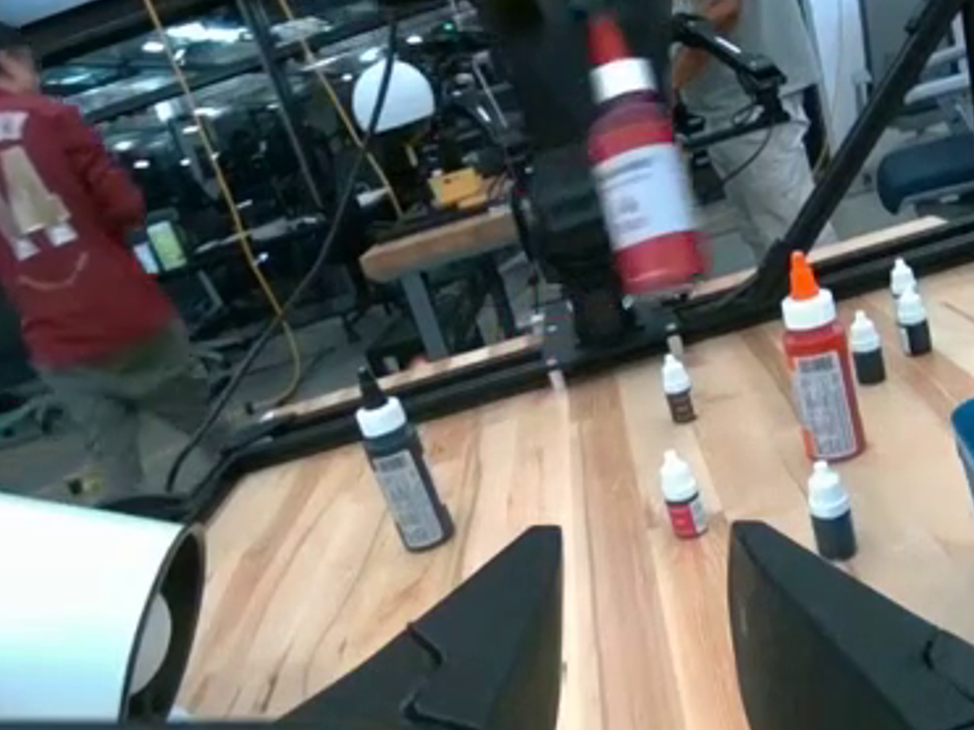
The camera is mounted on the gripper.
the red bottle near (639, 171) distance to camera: 14 inches
